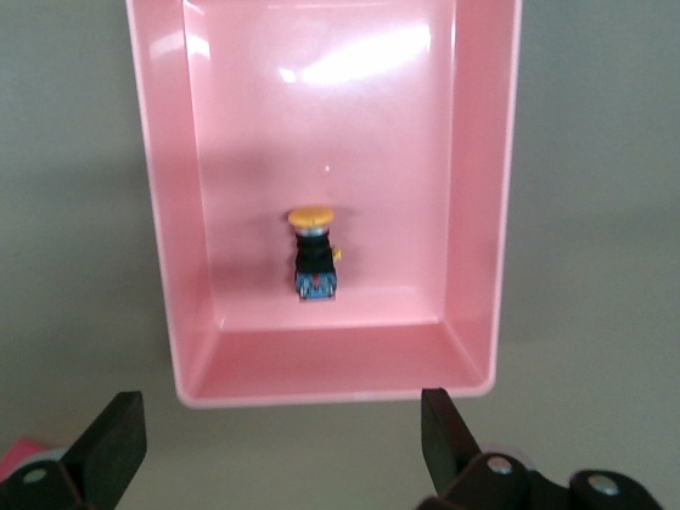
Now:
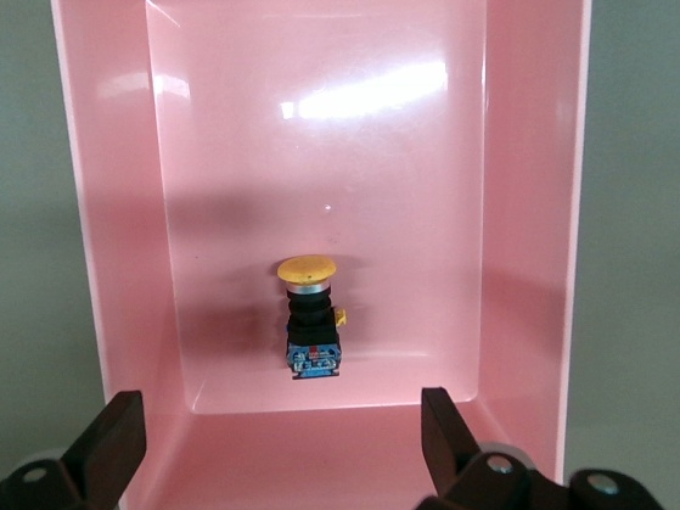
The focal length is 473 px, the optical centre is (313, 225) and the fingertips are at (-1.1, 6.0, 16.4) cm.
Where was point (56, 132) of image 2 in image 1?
[112, 106]
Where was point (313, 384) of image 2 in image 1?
[315, 305]
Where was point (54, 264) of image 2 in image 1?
[109, 212]
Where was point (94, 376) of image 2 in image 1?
[143, 303]
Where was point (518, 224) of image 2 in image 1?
[472, 185]
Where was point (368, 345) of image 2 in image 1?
[359, 278]
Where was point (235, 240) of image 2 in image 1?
[255, 192]
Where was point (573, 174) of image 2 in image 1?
[505, 147]
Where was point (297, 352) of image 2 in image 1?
[303, 279]
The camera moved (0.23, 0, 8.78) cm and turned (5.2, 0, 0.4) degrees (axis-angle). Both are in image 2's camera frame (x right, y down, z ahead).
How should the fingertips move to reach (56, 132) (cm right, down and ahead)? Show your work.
In image 1: (112, 106)
Lens distortion: small
Corrected for the turn = (112, 106) rotated by (-5.2, 0, -0.4) degrees = (115, 152)
Shift in x = 115 − 56 = 59 px
Pixels from centre = 115 − 313 = -198 px
Depth = (focal length × move right − pixels from centre × move ahead) ÷ shift = (473 × 0.23 − (-198) × 8.78) ÷ 59 = (108.79 − (-1738.44)) ÷ 59 = 1847.23 ÷ 59 = 31.3 cm
Right of the camera ≈ -17.2 cm
Down from the camera ≈ -6.3 cm
From the fingertips = (right, down, depth) − fingertips = (-17.2, -6.3, 31.3) − (-1.1, 6.0, 16.4) = (-16.1, -12.3, 14.9) cm
Would closing now pinch that exact spot? no
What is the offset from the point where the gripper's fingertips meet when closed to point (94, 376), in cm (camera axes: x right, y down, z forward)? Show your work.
In image 1: (143, 303)
Lens distortion: small
Corrected for the turn = (143, 303) rotated by (-5.2, 0, -0.4) degrees = (140, 349)
Shift in x = 140 − 94 = 46 px
Pixels from centre = 140 − 313 = -173 px
Depth = (focal length × move right − pixels from centre × move ahead) ÷ shift = (473 × 0.23 − (-173) × 8.78) ÷ 46 = (108.79 − (-1518.94)) ÷ 46 = 1627.73 ÷ 46 = 35.4 cm
Right of the camera ≈ -16.6 cm
Down from the camera ≈ 11.4 cm
From the fingertips = (right, down, depth) − fingertips = (-16.6, 11.4, 35.4) − (-1.1, 6.0, 16.4) = (-15.5, 5.4, 19.0) cm
Would closing now pinch that exact spot? no
